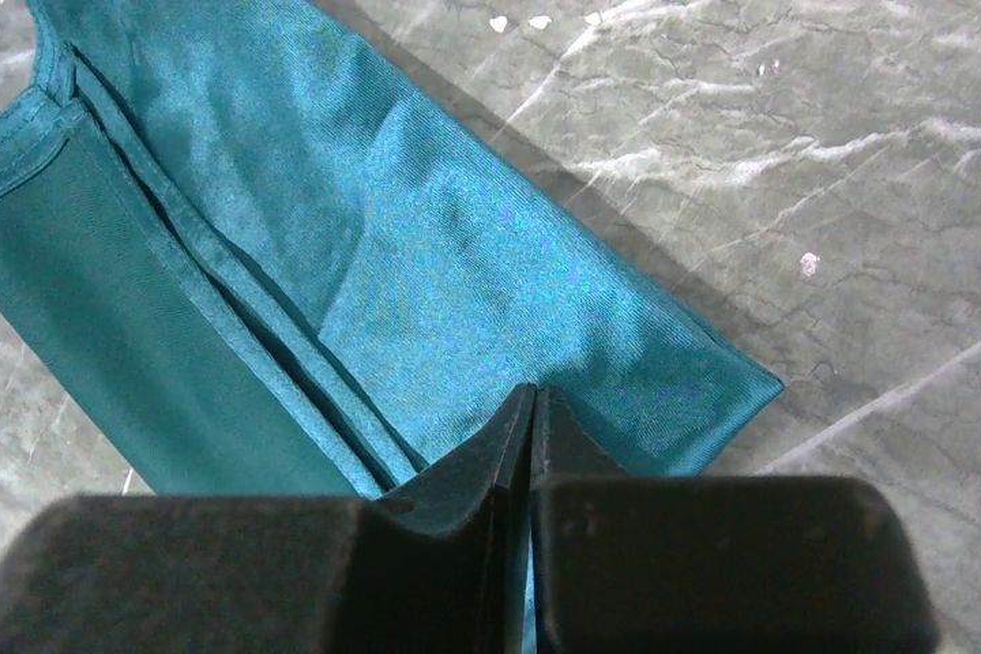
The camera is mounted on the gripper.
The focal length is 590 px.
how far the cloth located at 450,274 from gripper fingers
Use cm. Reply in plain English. That's about 3.9cm.
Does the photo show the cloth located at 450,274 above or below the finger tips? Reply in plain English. In the photo, the cloth located at 450,274 is above the finger tips.
